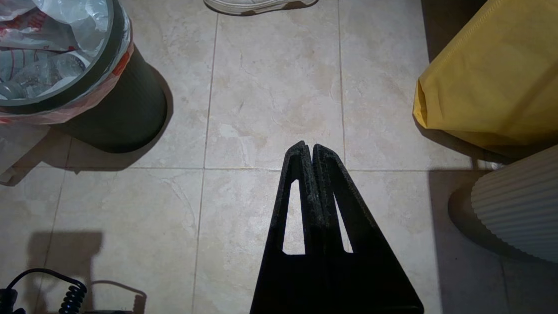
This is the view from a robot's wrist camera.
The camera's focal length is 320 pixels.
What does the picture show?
A black gripper points over a beige tiled floor, with a lined dark green bin, a yellow bag-like object, a pale ribbed container, part of a shoe and a coiled black cable around the edges.
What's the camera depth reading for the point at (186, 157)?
71.6 cm.
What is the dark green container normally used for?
It is normally used for holding rubbish.
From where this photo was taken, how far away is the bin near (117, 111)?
56.8 cm.
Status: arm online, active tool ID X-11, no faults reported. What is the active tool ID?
The active tool ID is X-11.
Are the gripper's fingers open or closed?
They are closed, or very nearly so.
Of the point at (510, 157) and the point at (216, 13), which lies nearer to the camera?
The point at (510, 157).
